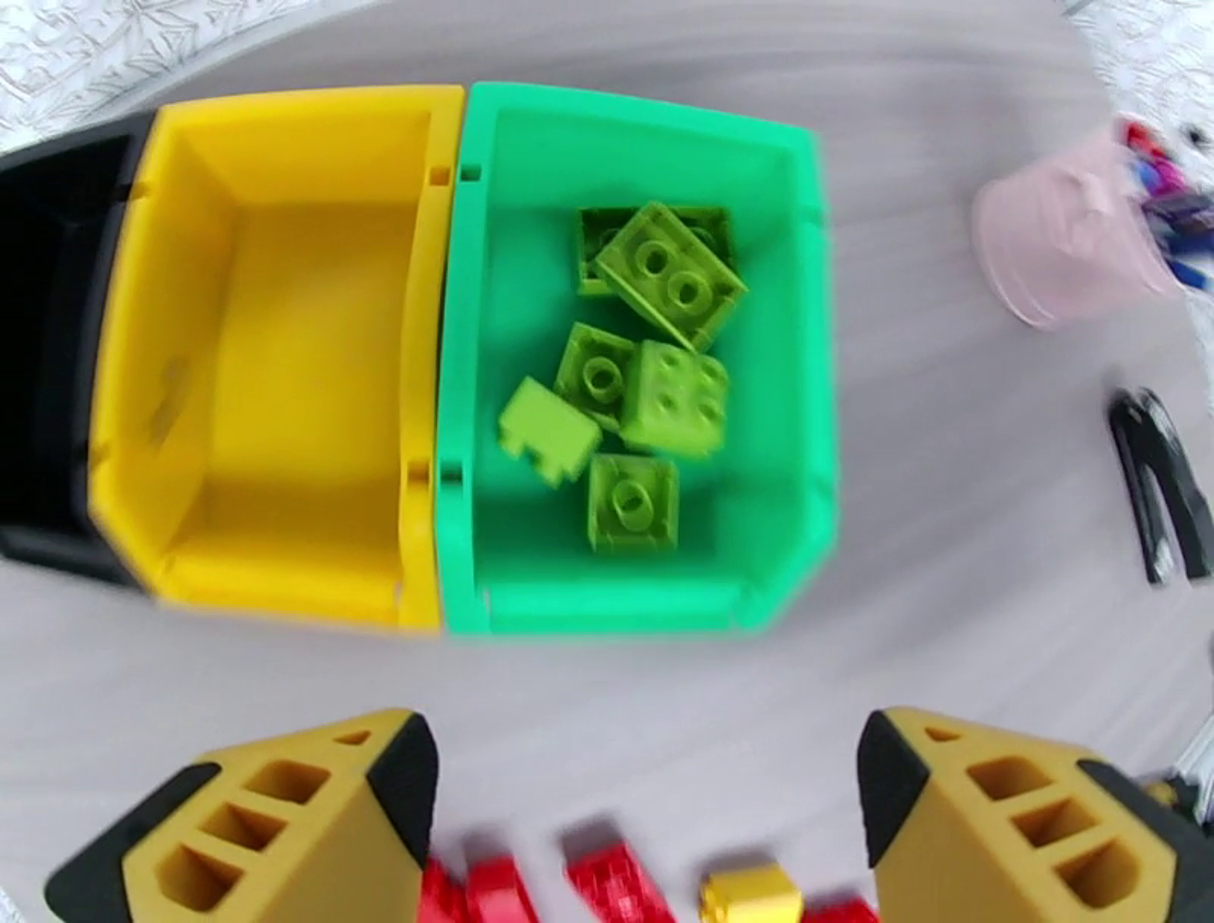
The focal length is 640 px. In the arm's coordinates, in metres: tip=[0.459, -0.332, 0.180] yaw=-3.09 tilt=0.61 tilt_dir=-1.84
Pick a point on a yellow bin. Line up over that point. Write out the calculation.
Yellow bin: pixel (263, 434)
Where the gripper would land: (551, 623)
Offset right in the picture ≈ -0.116 m
Offset up in the picture ≈ 0.066 m
Picture right, in the arm's axes = (cos(yaw), sin(yaw)) = (cos(-3.09), sin(-3.09)) = (-0.999, -0.052)
Picture up, in the arm's axes = (-sin(yaw), cos(yaw)) = (0.052, -0.999)
Move = offset right × picture right + offset up × picture up = -0.116 × (-0.999, -0.052) + 0.066 × (0.052, -0.999) = (0.119, -0.060) m
New position = tip + move = (0.459, -0.332) + (0.119, -0.060) = (0.578, -0.392) m
Length of the move = √(0.119² + (-0.060)²) = 0.133 m
Lined up to begin with (within 0.02 m)? 0.133 ≥ 0.02, so no
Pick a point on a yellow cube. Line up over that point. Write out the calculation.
Yellow cube: pixel (756, 896)
Where the gripper would land: (551, 623)
Offset right in the picture ≈ 0.093 m
Offset up in the picture ≈ -0.149 m
Picture right, in the arm's axes = (cos(yaw), sin(yaw)) = (cos(-3.09), sin(-3.09)) = (-0.999, -0.052)
Picture up, in the arm's axes = (-sin(yaw), cos(yaw)) = (0.052, -0.999)
Move = offset right × picture right + offset up × picture up = 0.093 × (-0.999, -0.052) + (-0.149) × (0.052, -0.999) = (-0.101, 0.144) m
New position = tip + move = (0.459, -0.332) + (-0.101, 0.144) = (0.358, -0.188) m
Length of the move = √((-0.101)² + 0.144²) = 0.176 m
Lined up to begin with (within 0.02 m)? 0.176 ≥ 0.02, so no
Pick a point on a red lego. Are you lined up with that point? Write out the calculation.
Red lego: pixel (495, 888)
Where the gripper would land: (551, 623)
Offset right in the picture ≈ -0.027 m
Offset up in the picture ≈ -0.127 m
Picture right, in the arm's axes = (cos(yaw), sin(yaw)) = (cos(-3.09), sin(-3.09)) = (-0.999, -0.052)
Picture up, in the arm's axes = (-sin(yaw), cos(yaw)) = (0.052, -0.999)
Move = offset right × picture right + offset up × picture up = -0.027 × (-0.999, -0.052) + (-0.127) × (0.052, -0.999) = (0.020, 0.128) m
New position = tip + move = (0.459, -0.332) + (0.020, 0.128) = (0.479, -0.204) m
Length of the move = √(0.020² + 0.128²) = 0.130 m
Lined up (within 0.02 m)? 0.130 ≥ 0.02, so no
